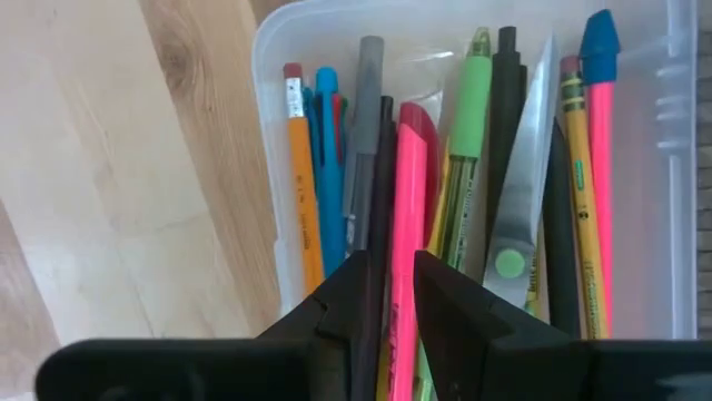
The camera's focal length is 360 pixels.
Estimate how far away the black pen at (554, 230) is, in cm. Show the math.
Real size ≈ 1.0 cm
Edge pixels: (544, 231), (573, 229)
Size in the image = √((573 − 544)² + (231 − 229)²) = 29 px
Depth = focal length × real size / size in the image = 360 × 1.0 / 29 = 12.4 cm
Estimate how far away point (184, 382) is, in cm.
3.6
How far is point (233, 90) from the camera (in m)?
0.148
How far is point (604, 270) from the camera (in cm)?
13.5
